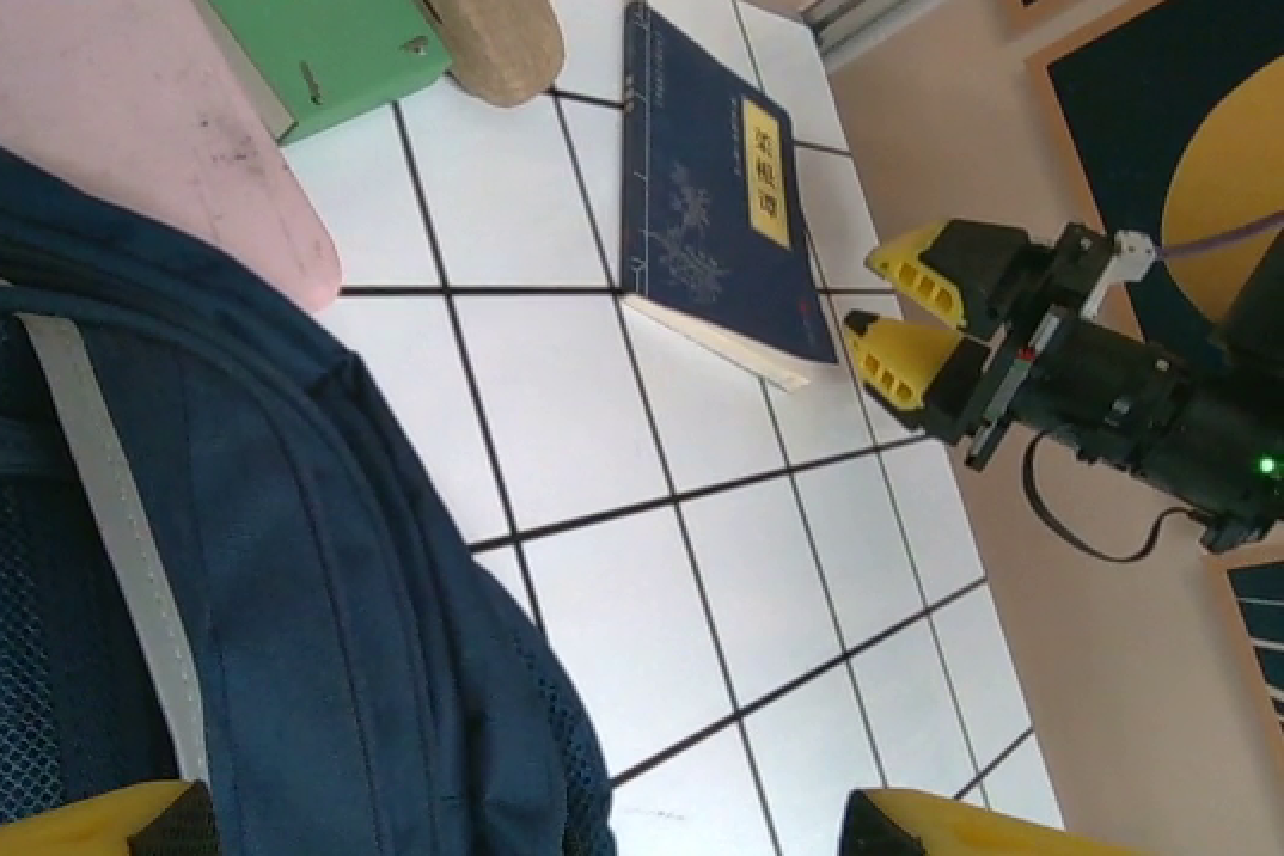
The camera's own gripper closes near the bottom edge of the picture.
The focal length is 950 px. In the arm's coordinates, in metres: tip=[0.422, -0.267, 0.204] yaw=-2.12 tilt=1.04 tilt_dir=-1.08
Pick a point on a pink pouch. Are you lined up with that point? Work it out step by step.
Pink pouch: at (49, 29)
Spot straight below the gripper: (5, 847)
Error right in the picture ≈ -0.037 m (measured parallel to the ground, though from here the point appears right of the landing spot)
Error up in the picture ≈ 0.208 m
Picture right, in the arm's axes = (cos(yaw), sin(yaw)) = (cos(-2.12), sin(-2.12)) = (-0.522, -0.853)
Picture up, in the arm's axes = (-sin(yaw), cos(yaw)) = (0.853, -0.522)
Move = error right * picture right + error up * picture up = -0.037 * (-0.522, -0.853) + 0.208 * (0.853, -0.522) = (0.197, -0.077) m
New position = tip + move = (0.422, -0.267) + (0.197, -0.077) = (0.619, -0.344) m
Distance to move = sqrt(0.197^2 + (-0.077)^2) = 0.212 m
Lined up (within 0.02 m)? 0.212 >= 0.02, so no
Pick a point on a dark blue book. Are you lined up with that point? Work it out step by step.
Dark blue book: at (718, 268)
Spot straight below the gripper: (5, 847)
Error right in the picture ≈ 0.279 m
Error up in the picture ≈ 0.280 m
Picture right, in the arm's axes = (cos(yaw), sin(yaw)) = (cos(-2.12), sin(-2.12)) = (-0.522, -0.853)
Picture up, in the arm's axes = (-sin(yaw), cos(yaw)) = (0.853, -0.522)
Move = error right * picture right + error up * picture up = 0.279 * (-0.522, -0.853) + 0.280 * (0.853, -0.522) = (0.093, -0.384) m
New position = tip + move = (0.422, -0.267) + (0.093, -0.384) = (0.515, -0.651) m
Distance to move = sqrt(0.093^2 + (-0.384)^2) = 0.395 m
Lined up (within 0.02 m)? 0.395 >= 0.02, so no
